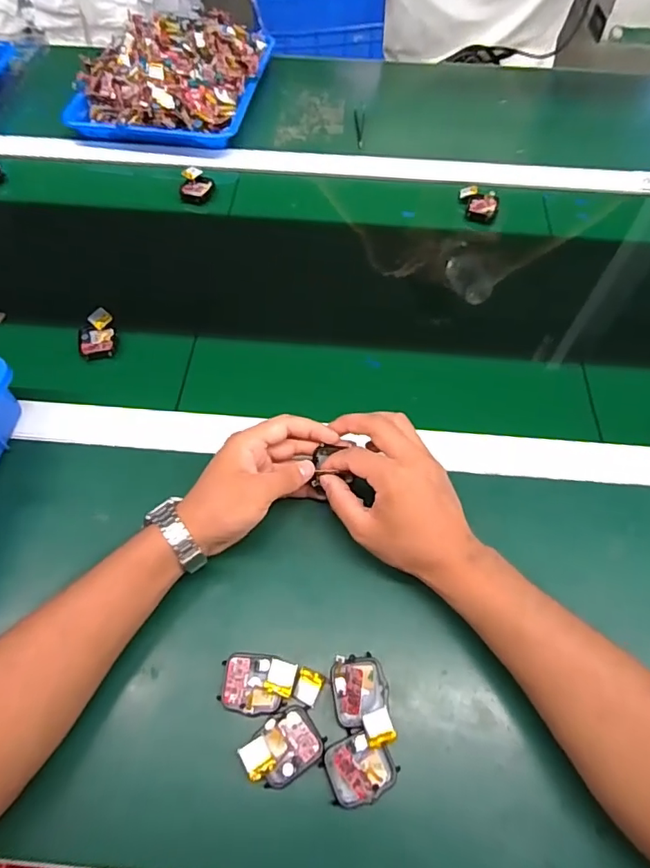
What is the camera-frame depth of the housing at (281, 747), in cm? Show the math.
Edge pixels: (246, 774), (315, 725)
Actual size across the line of sight ≈ 5.7 cm
Size in the image = √((315 - 246)² + (774 - 725)²) = 85 px
Focal length ≈ 510 px
Depth = focal length × actual size / size in the image = 510 × 5.7 / 85 = 34.2 cm
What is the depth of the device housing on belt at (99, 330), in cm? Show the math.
Edge pixels: (97, 308), (97, 359)
Actual size across the line of sight ≈ 5.3 cm
Size in the image = 359 - 308 = 51 px
Depth = focal length × actual size / size in the image = 510 × 5.3 / 51 = 53.0 cm
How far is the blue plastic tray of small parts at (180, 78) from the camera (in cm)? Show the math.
Edge pixels: (77, 77), (261, 77)
Actual size across the line of sight ≈ 27.8 cm
Size in the image = 261 - 77 = 184 px
Depth = focal length × actual size / size in the image = 510 × 27.8 / 184 = 77.1 cm
